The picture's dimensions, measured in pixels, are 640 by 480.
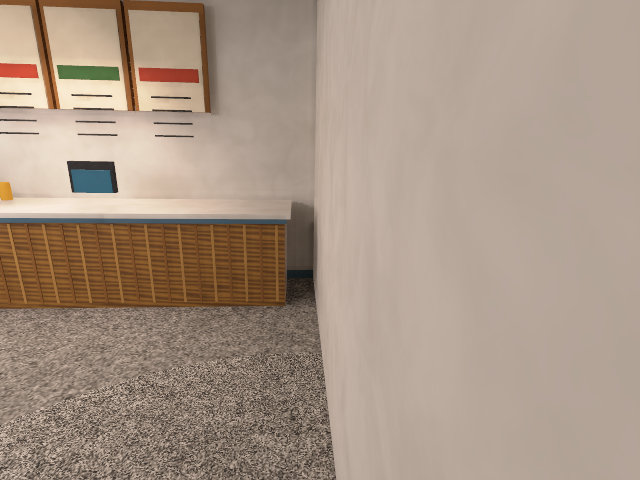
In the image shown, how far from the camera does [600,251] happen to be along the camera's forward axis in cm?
25.5

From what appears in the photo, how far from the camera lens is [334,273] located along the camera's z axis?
6.696 ft

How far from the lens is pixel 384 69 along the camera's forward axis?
2.903 feet

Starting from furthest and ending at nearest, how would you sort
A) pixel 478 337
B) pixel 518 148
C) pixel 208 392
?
pixel 208 392
pixel 478 337
pixel 518 148

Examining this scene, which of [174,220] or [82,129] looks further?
[82,129]

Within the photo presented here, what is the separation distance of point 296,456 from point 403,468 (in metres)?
1.579

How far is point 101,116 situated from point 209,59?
4.380 feet

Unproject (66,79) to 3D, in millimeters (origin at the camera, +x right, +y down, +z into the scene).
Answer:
(-2591, -1641, 3730)

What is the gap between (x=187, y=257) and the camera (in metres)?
3.643

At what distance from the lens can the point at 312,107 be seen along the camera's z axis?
407.2 centimetres

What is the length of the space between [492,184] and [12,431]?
2979 millimetres

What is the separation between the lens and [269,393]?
8.402ft

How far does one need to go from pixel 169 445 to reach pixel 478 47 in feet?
8.047

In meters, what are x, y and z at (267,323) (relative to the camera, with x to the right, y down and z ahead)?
(-0.503, 0.801, 3.498)

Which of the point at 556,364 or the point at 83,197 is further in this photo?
the point at 83,197

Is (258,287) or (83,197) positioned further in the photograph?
(83,197)

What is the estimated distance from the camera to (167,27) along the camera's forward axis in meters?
3.655

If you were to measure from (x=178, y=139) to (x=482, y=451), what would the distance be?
4291 mm

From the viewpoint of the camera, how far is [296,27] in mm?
3840

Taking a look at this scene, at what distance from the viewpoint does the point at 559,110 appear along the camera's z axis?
0.295 m

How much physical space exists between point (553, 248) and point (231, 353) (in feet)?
9.882

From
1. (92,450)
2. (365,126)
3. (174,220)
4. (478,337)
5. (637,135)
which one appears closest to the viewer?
(637,135)

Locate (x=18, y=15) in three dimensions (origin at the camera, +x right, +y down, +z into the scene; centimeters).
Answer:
(-293.2, -218.3, 354.9)
